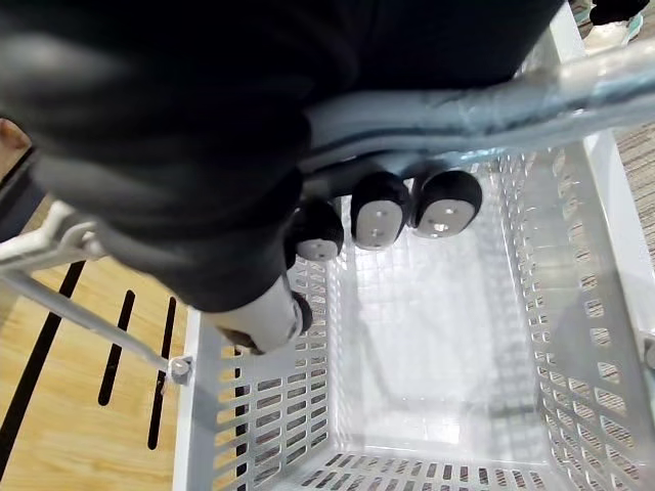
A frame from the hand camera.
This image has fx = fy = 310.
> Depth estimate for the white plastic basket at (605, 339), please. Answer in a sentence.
It's roughly 14.8 centimetres from the lens.
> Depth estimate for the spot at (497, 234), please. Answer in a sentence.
It's roughly 33.2 centimetres from the lens.
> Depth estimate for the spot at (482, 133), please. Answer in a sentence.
It's roughly 7.5 centimetres from the lens.
